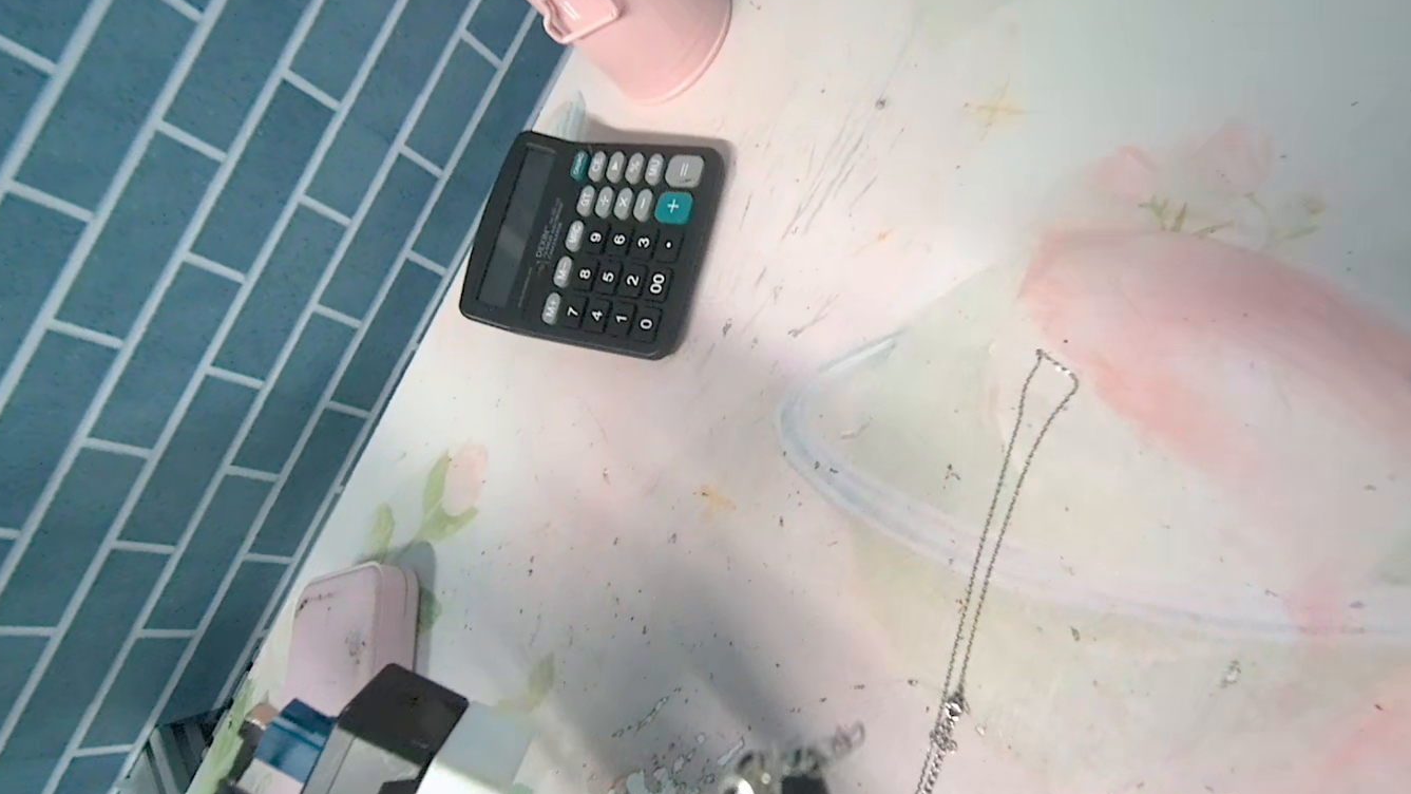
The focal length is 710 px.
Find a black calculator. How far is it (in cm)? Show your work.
Position in the image: (593, 230)
Endpoints: (568, 342), (611, 148)
Apparent size = √((611 - 568)² + (342 - 148)²) = 199 px
Physical size ≈ 11.5 cm
Depth = focal length × physical size / apparent size = 710 × 11.5 / 199 = 41.0 cm
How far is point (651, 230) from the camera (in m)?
0.404
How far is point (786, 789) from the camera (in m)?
0.087
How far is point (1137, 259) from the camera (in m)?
0.290
